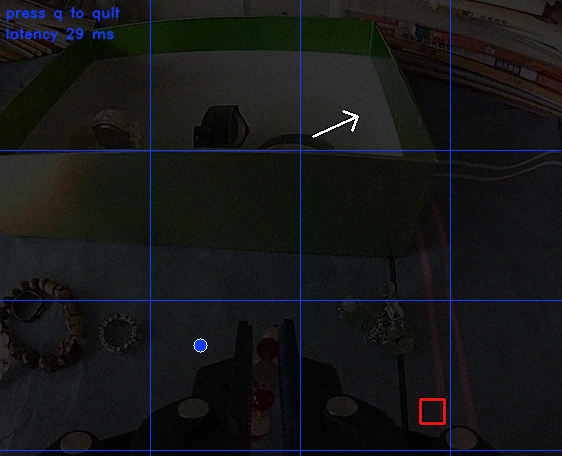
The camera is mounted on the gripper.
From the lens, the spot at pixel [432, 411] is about sixteen centimetres away.
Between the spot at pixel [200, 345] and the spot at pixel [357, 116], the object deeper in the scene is the spot at pixel [357, 116].
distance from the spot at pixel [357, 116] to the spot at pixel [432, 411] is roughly twenty-four centimetres
